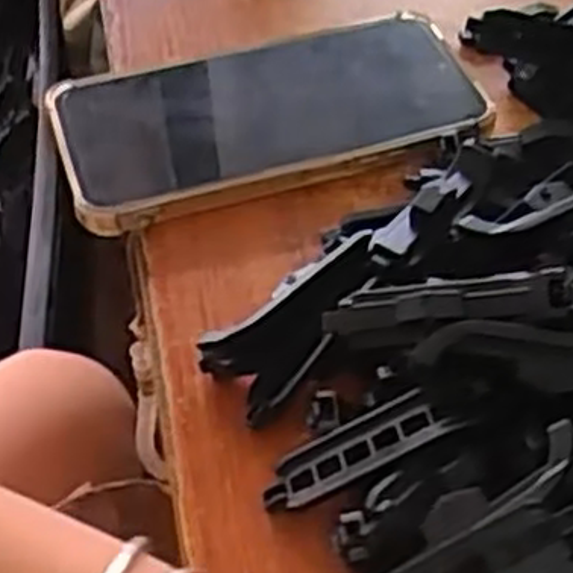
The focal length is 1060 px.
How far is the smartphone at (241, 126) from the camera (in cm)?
42.4
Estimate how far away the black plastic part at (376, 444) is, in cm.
31.0
